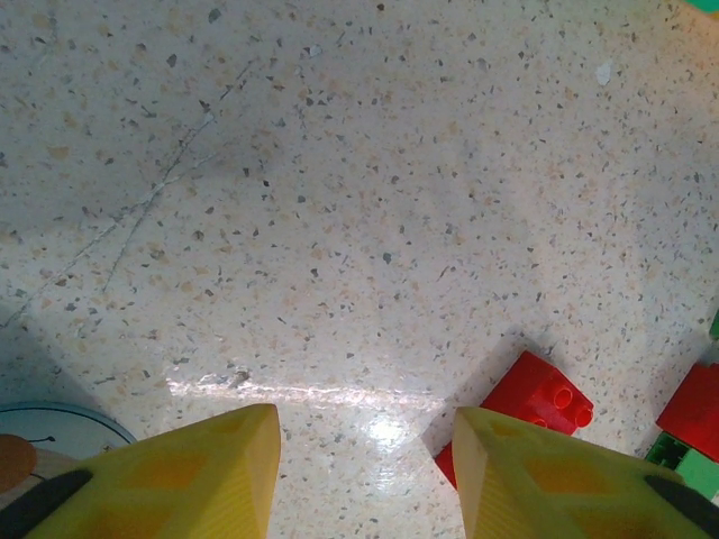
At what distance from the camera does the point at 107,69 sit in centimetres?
12.7

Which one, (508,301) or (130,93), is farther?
(508,301)

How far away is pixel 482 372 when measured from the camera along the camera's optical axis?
188mm

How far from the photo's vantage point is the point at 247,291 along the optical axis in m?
0.152

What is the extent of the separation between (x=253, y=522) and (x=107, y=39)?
13.3cm

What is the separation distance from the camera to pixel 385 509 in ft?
0.615

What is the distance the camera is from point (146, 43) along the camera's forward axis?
0.421ft

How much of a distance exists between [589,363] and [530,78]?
0.131 meters

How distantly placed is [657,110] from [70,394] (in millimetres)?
254

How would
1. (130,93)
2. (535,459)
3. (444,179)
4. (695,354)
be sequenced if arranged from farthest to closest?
(695,354) → (444,179) → (130,93) → (535,459)

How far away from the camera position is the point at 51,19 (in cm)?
12.1

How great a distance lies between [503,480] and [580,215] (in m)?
0.155

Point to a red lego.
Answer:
(528, 395)

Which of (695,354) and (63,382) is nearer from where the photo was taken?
(63,382)

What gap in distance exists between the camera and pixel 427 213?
0.166 meters

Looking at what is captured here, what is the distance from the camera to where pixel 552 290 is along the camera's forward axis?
0.190 meters

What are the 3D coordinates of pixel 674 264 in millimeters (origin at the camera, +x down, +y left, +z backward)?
(-2, -152, -209)

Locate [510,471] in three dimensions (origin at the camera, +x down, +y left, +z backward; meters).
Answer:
(0.029, -0.022, -0.063)
